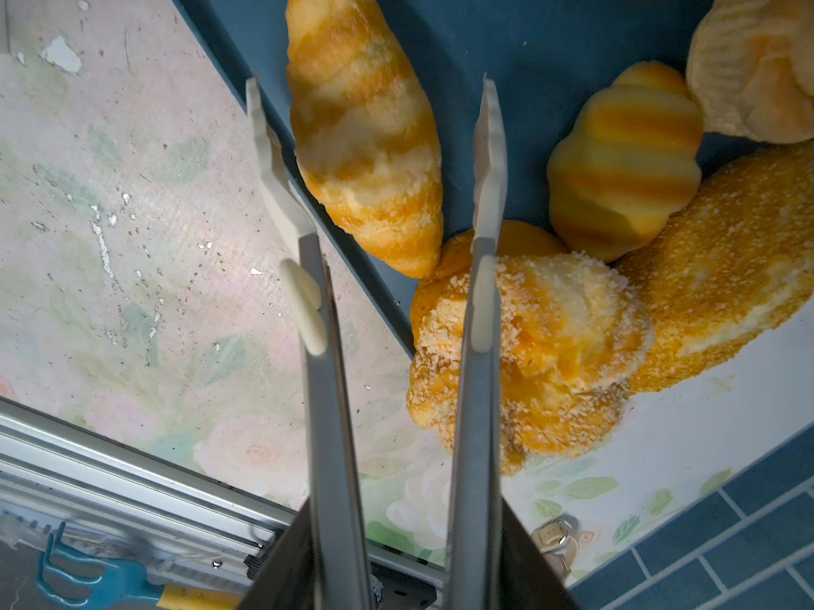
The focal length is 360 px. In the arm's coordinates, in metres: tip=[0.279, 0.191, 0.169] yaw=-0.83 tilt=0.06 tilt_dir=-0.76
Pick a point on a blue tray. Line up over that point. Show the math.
Blue tray: at (545, 29)
Spot straight below the gripper: (380, 276)
Gap right in the image ≈ 0.082 m
Gap up in the image ≈ 0.122 m
Image right, in the arm's axes = (cos(yaw), sin(yaw)) = (cos(-0.83), sin(-0.83)) = (0.675, -0.738)
Image up, in the arm's axes = (-sin(yaw), cos(yaw)) = (0.738, 0.675)
Move = gap right × image right + gap up × image up = 0.082 × (0.675, -0.738) + 0.122 × (0.738, 0.675) = (0.145, 0.022) m
Target = tip + move = (0.279, 0.191) + (0.145, 0.022) = (0.424, 0.213) m
Distance to move = √(0.145² + 0.022²) = 0.147 m
Lined up before moving (within 0.02 m)? 0.147 ≥ 0.02, so no
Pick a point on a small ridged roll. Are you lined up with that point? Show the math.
Small ridged roll: at (363, 127)
Spot straight below the gripper: (380, 276)
Gap right in the image ≈ -0.006 m
Gap up in the image ≈ 0.083 m
Image right, in the arm's axes = (cos(yaw), sin(yaw)) = (cos(-0.83), sin(-0.83)) = (0.675, -0.738)
Image up, in the arm's axes = (-sin(yaw), cos(yaw)) = (0.738, 0.675)
Move = gap right × image right + gap up × image up = -0.006 × (0.675, -0.738) + 0.083 × (0.738, 0.675) = (0.057, 0.060) m
Target = tip + move = (0.279, 0.191) + (0.057, 0.060) = (0.336, 0.251) m
Distance to move = √(0.057² + 0.060²) = 0.083 m
Lined up (within 0.02 m)? 0.083 ≥ 0.02, so no
